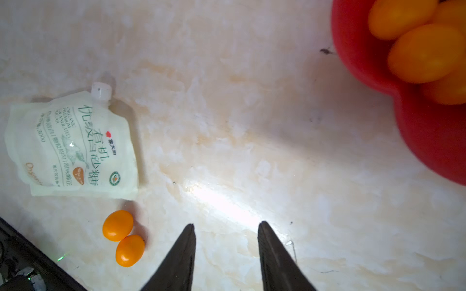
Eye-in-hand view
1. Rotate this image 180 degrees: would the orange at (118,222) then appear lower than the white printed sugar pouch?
no
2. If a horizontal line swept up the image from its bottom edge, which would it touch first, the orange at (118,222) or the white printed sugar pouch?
the orange
